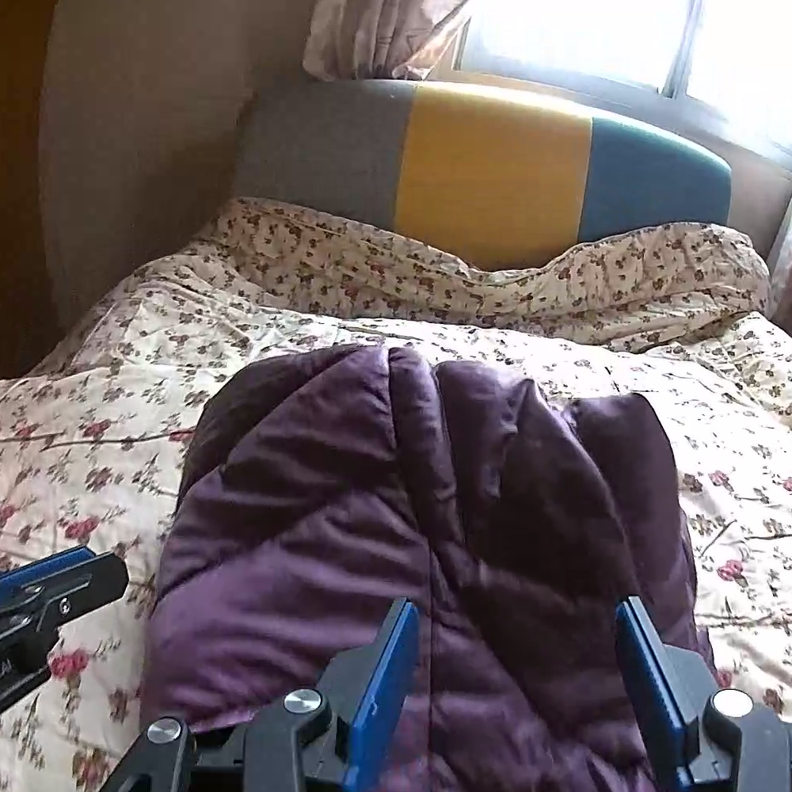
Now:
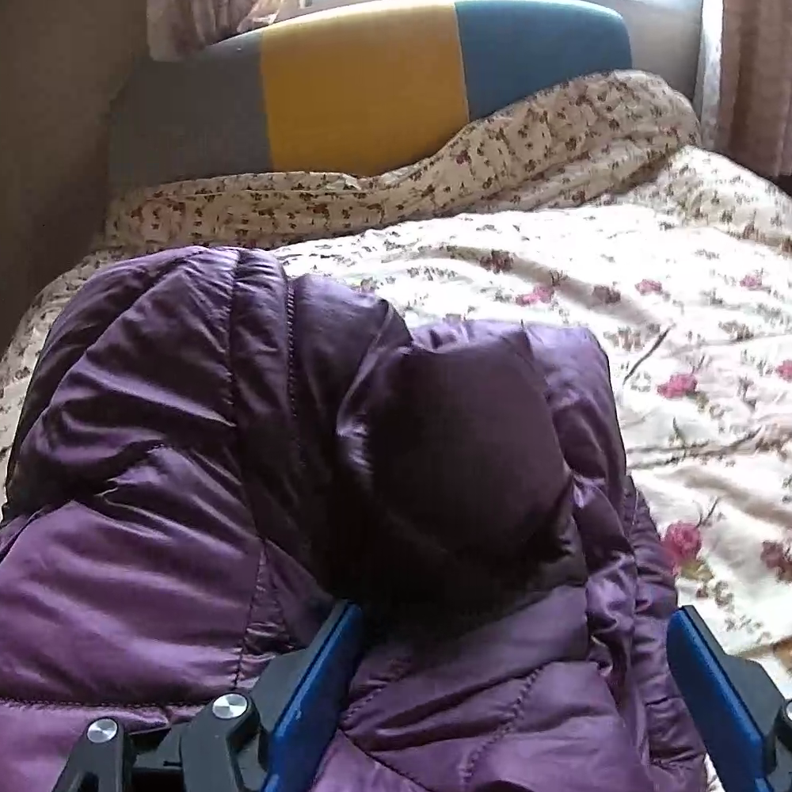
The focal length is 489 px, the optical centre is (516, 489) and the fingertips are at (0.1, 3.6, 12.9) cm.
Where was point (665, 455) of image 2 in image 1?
[718, 621]
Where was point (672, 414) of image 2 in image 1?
[725, 593]
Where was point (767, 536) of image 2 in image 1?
[769, 685]
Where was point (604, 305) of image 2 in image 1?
[689, 491]
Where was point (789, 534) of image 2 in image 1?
[782, 685]
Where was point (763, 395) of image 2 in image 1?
[784, 586]
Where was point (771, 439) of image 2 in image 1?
[782, 619]
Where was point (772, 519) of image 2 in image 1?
[774, 674]
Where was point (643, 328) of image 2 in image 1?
[713, 518]
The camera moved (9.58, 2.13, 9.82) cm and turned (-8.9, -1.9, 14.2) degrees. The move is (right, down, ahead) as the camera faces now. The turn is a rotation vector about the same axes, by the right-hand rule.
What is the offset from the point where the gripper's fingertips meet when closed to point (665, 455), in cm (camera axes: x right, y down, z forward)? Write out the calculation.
In image 1: (718, 621)
Lens distortion: too large to triangulate
Estimated depth: about 22.1 cm
Right of the camera: about 7.0 cm
Down from the camera: about -1.6 cm
Offset = (right, down, depth) - fingertips = (7.0, -1.6, 22.1) - (0.1, 3.6, 12.9) = (6.9, -5.2, 9.2) cm
Would closing now pinch that exact spot? no
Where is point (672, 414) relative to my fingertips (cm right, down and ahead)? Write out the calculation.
In image 1: (725, 593)
Lens distortion: too large to triangulate
Estimated depth: about 24.0 cm
Right of the camera: about 8.0 cm
Down from the camera: about -3.8 cm
Offset = (right, down, depth) - fingertips = (8.0, -3.8, 24.0) - (0.1, 3.6, 12.9) = (7.9, -7.4, 11.1) cm
Would closing now pinch that exact spot? no
